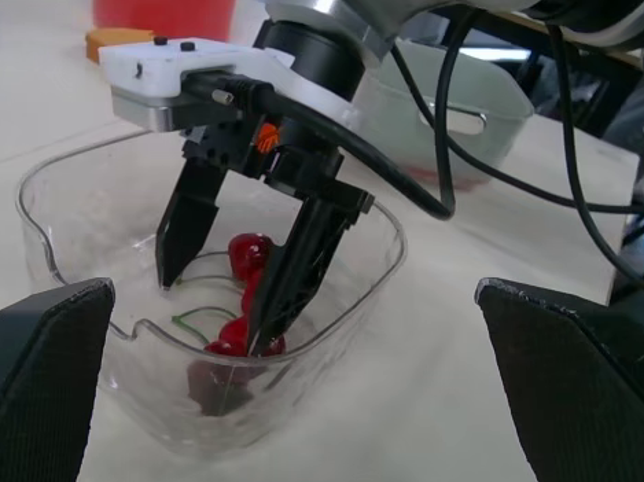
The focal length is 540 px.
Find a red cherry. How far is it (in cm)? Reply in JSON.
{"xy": [249, 249], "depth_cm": 29.6}
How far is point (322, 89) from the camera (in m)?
0.219
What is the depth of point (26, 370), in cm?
6.5
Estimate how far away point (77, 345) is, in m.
0.082
